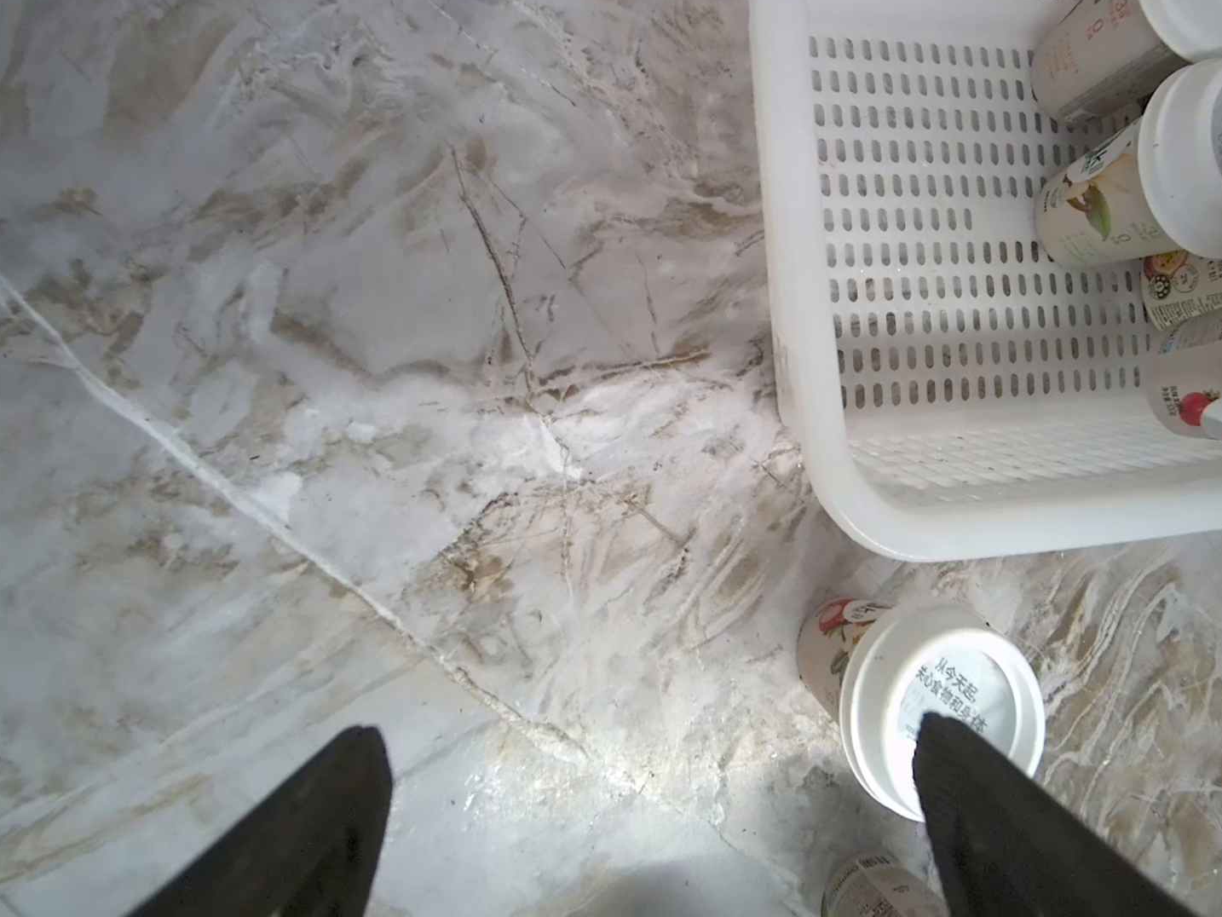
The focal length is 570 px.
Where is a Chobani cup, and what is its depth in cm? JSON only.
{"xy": [886, 663], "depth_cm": 19.5}
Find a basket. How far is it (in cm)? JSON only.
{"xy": [960, 357], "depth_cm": 28.3}
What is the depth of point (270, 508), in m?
0.225
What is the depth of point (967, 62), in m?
0.290
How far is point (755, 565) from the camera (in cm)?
26.2
